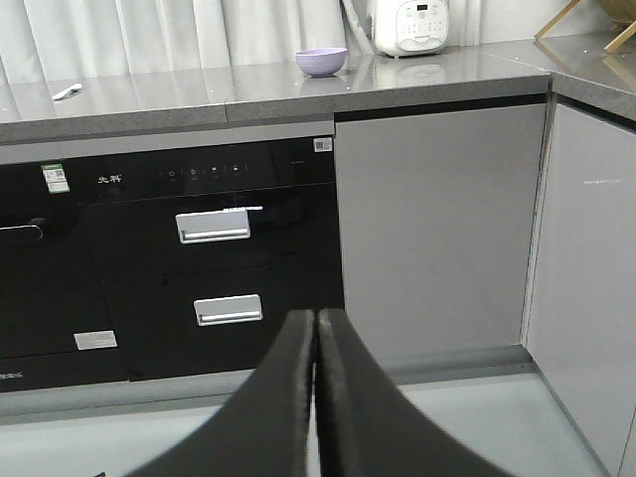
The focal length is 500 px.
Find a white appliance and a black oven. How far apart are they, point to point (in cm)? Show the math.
White appliance: pixel (411, 27), depth ≈ 139.5 cm
Black oven: pixel (202, 242), depth ≈ 119.0 cm
Offset across the image ≈ 80.0 cm
Depth offset = 139.5 - 119.0 = 20.5 cm
Total distance = √(offset across the image² + depth offset²) = √(80.0² + 20.5²) = 82.6 cm
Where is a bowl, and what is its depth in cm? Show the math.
Location: (321, 62)
Edges: (298, 65), (345, 59)
Apparent size = √((345 - 298)² + (65 - 59)²) = 47 px
Real size ≈ 11.5 cm
Distance = focal length · real size / apparent size = 500 · 11.5 / 47 = 122.3 cm
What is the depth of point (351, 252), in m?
1.219
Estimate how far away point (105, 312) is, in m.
1.258
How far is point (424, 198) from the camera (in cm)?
116.1
